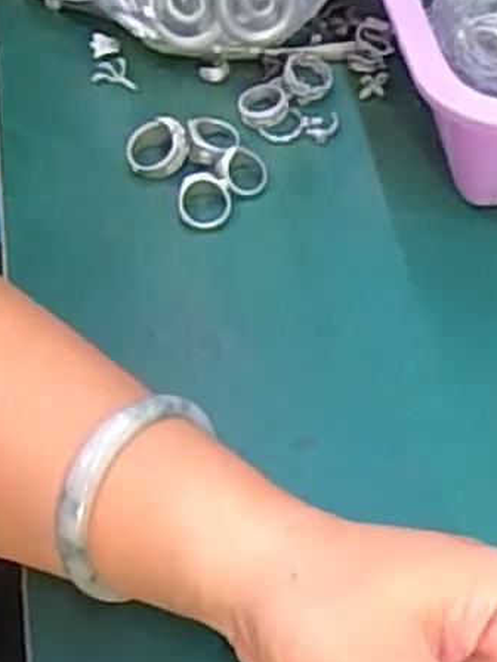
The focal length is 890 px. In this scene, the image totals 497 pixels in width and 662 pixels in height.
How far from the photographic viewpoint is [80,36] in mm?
480

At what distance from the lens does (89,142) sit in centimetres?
43.0

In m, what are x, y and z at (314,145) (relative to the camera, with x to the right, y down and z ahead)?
(0.031, -0.087, 0.432)

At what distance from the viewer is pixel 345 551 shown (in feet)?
0.756

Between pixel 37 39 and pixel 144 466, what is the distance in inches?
11.82

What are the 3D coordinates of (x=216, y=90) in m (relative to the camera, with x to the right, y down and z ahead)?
(-0.015, -0.116, 0.451)

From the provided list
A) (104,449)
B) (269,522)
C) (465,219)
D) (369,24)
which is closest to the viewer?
(269,522)

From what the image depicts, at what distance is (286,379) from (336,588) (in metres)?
0.150

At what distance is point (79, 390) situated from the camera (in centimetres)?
28.6

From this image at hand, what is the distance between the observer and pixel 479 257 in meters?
0.390

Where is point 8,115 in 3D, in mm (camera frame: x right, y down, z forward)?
(-113, -100, 443)

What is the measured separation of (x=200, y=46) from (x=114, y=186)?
0.084 metres

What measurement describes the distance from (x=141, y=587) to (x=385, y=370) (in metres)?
0.144

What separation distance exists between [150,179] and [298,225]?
0.234 feet

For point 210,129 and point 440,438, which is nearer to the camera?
point 440,438

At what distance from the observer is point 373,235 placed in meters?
0.396

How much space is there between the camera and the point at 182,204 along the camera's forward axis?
0.405 metres

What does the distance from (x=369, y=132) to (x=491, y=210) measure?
0.075 meters

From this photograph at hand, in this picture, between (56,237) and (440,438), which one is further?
(56,237)

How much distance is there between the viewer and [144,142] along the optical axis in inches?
16.62

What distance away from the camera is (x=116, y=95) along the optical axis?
451mm

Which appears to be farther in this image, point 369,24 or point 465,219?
point 369,24

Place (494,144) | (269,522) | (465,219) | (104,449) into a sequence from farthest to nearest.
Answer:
(465,219)
(494,144)
(104,449)
(269,522)
